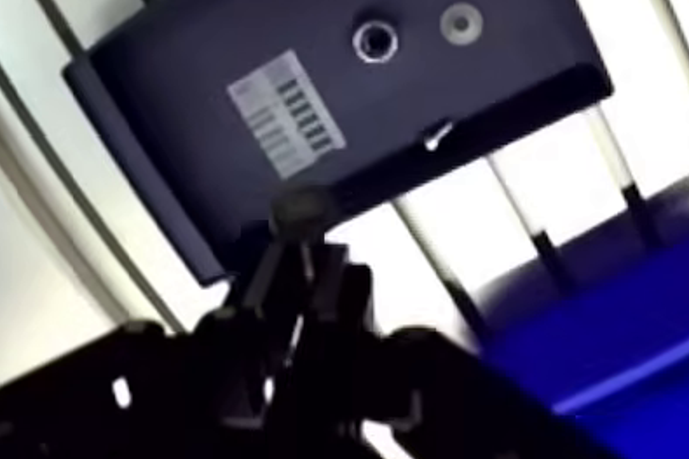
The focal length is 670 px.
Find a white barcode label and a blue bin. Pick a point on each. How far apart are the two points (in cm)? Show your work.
White barcode label: pixel (274, 96), depth ~ 29.1 cm
Blue bin: pixel (670, 393), depth ~ 34.8 cm
Offset in the image plane ~ 25.6 cm
Depth offset = 34.8 - 29.1 = 5.7 cm
Distance = sqrt(offset in the image plane**2 + depth offset**2) = sqrt(25.6**2 + 5.7**2) = 26.2 cm
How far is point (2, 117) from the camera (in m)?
0.303
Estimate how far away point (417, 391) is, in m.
0.119
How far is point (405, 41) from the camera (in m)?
0.281
